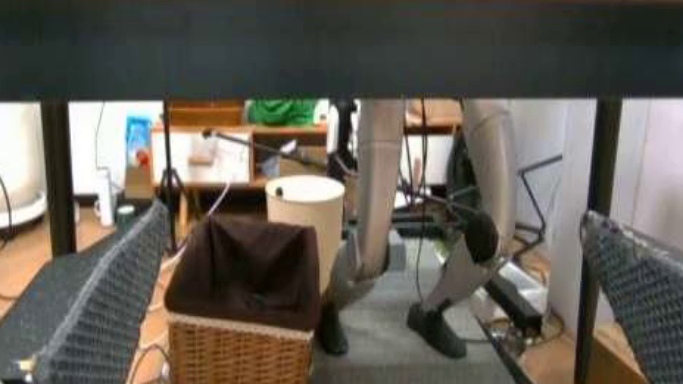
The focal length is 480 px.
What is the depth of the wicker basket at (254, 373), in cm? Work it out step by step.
True size ≈ 28.5 cm
Edges: (172, 362), (306, 380)
Apparent size = √((306 − 172)² + (380 − 362)²) = 135 px
Distance from the camera = focal length × true size / apparent size = 480 × 28.5 / 135 = 101.3 cm
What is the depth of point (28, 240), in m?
2.229
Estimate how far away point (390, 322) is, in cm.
141.3
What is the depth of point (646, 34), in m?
0.247
